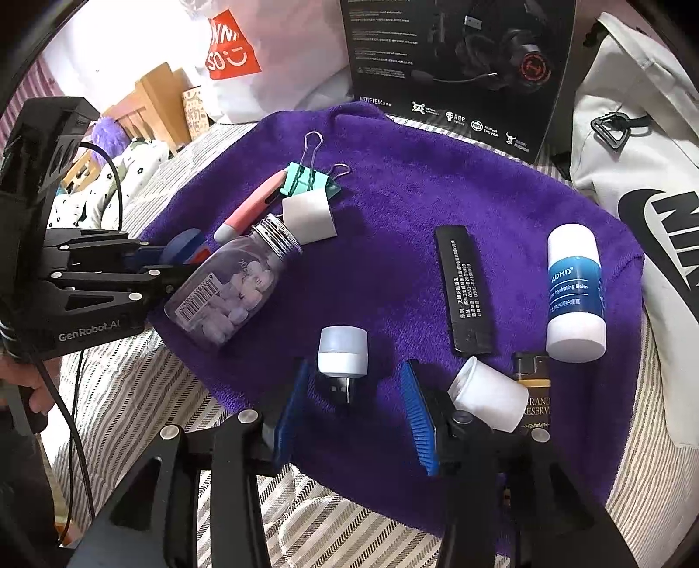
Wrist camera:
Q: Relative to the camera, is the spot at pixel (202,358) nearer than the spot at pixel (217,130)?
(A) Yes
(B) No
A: (A) Yes
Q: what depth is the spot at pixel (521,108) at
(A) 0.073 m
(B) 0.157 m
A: (B) 0.157 m
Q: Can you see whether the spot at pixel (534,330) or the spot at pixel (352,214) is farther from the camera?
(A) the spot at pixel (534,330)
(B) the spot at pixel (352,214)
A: (B) the spot at pixel (352,214)
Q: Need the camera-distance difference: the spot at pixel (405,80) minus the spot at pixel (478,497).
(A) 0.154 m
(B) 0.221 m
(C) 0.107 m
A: (A) 0.154 m
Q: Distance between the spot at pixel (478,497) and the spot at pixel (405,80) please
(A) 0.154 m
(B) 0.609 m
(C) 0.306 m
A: (C) 0.306 m
